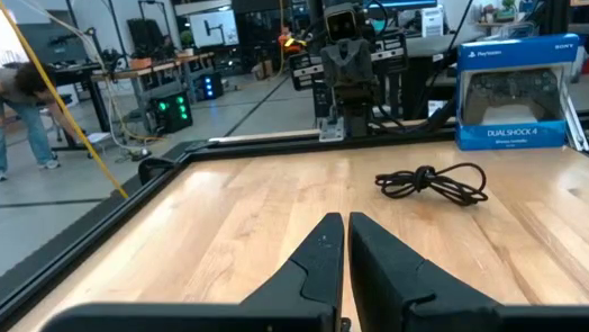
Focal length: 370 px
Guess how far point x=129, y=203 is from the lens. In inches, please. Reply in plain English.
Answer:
Point x=129, y=203 sits 23 in from the camera.
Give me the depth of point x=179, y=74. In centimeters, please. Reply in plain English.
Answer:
The distance from the camera to point x=179, y=74 is 546 cm.
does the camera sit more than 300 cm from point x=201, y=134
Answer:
yes
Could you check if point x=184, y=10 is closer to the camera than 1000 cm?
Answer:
yes
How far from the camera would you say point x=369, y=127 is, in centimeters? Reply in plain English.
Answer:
In this image, the depth of point x=369, y=127 is roughly 75 cm.
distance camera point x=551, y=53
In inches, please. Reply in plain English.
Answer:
Point x=551, y=53 sits 22 in from the camera.
